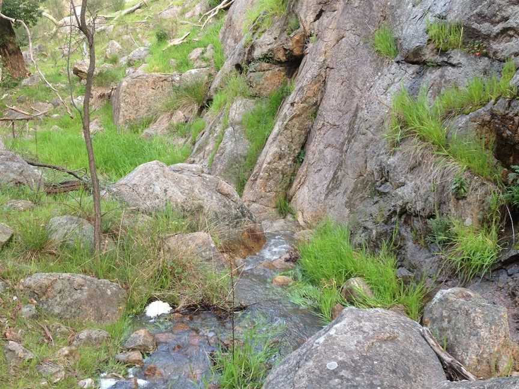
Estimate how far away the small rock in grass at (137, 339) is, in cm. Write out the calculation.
Endpoints: (123, 344), (156, 344)
True size: about 22.4 cm
Size in pixels = 156 - 123 = 33 px
Focal length: about 490 px
Depth = focal length * true size / size in pixels = 490 * 22.4 / 33 = 332.6 cm
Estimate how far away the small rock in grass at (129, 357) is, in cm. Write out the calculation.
Endpoints: (115, 357), (143, 357)
True size: about 18.4 cm
Size in pixels = 143 - 115 = 28 px
Depth = focal length * true size / size in pixels = 490 * 18.4 / 28 = 322.0 cm
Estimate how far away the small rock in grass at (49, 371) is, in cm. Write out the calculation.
Endpoints: (37, 366), (64, 377)
True size: about 17.1 cm
Size in pixels = sqrt((64 - 37)^2 + (377 - 366)^2) = 29 px
Depth = focal length * true size / size in pixels = 490 * 17.1 / 29 = 288.9 cm
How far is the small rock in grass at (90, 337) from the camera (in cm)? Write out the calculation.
Endpoints: (73, 337), (109, 337)
True size: about 23.9 cm
Size in pixels = 109 - 73 = 36 px
Depth = focal length * true size / size in pixels = 490 * 23.9 / 36 = 325.3 cm
